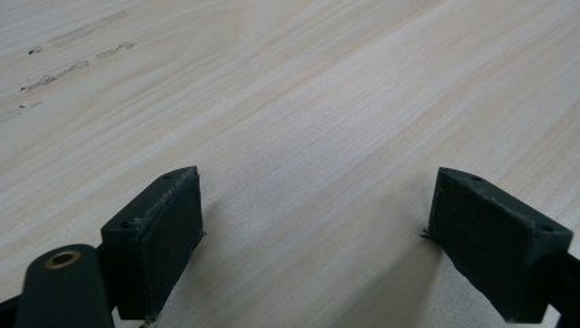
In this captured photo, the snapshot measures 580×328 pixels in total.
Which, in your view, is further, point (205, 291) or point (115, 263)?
point (205, 291)

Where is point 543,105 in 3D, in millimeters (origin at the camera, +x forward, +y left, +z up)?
(134, -116, 26)

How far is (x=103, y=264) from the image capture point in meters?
0.060

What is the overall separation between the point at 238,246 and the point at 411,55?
125 mm

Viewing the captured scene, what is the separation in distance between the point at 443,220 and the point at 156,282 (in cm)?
7.8

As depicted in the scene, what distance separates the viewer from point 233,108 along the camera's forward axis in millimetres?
135

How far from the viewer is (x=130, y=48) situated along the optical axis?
15.3 centimetres

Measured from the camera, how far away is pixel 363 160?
0.399ft

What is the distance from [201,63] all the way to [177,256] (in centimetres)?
10.5

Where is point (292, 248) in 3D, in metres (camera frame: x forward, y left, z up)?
(0.106, -0.001, -0.030)

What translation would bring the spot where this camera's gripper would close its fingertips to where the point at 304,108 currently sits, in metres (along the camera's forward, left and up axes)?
(0.022, 0.004, 0.032)

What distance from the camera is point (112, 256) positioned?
6.0cm

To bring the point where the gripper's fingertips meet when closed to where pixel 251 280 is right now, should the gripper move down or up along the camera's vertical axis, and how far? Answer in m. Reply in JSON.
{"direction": "down", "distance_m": 0.033}

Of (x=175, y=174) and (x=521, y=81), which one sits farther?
(x=521, y=81)

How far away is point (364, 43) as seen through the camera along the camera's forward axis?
0.154 meters

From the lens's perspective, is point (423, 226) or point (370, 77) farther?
point (370, 77)

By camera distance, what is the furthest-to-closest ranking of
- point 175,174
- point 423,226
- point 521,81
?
point 521,81
point 423,226
point 175,174

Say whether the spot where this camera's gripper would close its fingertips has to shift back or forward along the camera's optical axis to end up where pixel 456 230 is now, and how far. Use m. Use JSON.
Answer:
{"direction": "back", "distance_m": 0.032}

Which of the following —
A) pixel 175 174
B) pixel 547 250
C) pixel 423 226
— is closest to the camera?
pixel 547 250

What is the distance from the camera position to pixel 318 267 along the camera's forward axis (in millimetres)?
103

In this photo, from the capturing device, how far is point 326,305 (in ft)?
0.318

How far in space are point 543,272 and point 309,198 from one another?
7.0 cm

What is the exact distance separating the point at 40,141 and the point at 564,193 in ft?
0.708

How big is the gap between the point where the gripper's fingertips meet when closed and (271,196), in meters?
0.018

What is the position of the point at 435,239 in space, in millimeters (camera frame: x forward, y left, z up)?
(105, -52, -27)

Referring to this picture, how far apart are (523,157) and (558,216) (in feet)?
0.083

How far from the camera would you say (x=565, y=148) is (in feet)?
0.404
